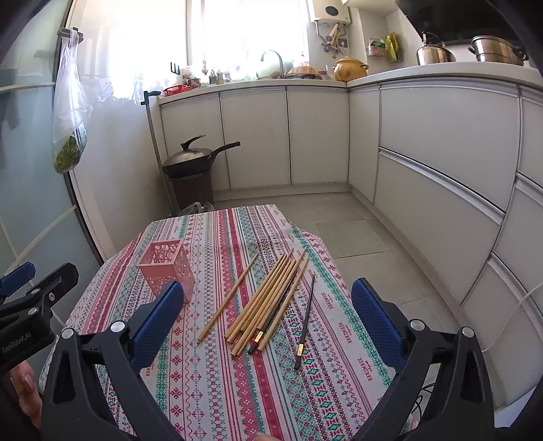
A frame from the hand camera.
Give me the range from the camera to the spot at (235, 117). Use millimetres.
1156 millimetres
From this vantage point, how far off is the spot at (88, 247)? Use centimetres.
45.4 centimetres
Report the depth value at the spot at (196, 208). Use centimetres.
93.4 centimetres
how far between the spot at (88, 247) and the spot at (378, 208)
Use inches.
50.1 inches
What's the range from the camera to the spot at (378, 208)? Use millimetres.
1012 millimetres
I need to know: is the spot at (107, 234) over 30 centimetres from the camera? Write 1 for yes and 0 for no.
1
